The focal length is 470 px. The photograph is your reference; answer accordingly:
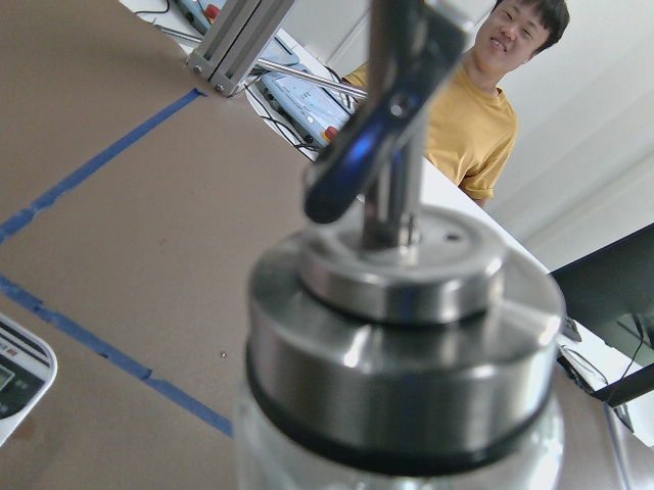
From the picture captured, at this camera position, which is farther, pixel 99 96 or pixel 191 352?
pixel 99 96

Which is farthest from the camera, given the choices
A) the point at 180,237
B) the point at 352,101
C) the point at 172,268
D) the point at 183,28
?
the point at 352,101

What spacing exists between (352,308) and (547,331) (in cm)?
9.3

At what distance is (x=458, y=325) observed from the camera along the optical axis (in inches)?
6.32

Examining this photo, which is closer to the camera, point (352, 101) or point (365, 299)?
point (365, 299)

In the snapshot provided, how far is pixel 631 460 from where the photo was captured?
2.421 feet

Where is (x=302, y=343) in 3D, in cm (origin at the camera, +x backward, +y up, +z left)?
(-15.4, -3.3, 0.8)

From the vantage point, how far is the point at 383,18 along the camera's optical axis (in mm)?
140

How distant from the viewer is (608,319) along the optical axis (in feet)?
2.846

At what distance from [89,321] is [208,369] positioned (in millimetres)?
88

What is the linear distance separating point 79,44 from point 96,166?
17.0 cm

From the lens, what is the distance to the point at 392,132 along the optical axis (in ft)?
0.479

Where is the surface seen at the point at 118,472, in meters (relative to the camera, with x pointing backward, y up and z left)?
(-0.265, -0.129, 0.118)

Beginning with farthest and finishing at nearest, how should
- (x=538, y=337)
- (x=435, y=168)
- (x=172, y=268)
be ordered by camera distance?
1. (x=435, y=168)
2. (x=172, y=268)
3. (x=538, y=337)

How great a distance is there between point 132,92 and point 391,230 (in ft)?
1.354

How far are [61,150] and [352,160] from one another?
322 mm

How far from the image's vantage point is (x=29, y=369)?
0.813ft

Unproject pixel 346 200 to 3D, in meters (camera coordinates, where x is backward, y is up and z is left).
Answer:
(-0.152, 0.014, -0.006)

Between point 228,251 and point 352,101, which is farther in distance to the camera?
point 352,101

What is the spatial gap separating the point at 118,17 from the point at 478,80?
111.9cm

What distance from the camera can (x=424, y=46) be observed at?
5.43 inches

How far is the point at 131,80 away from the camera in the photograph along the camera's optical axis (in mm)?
493

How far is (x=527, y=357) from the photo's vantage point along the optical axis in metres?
0.170
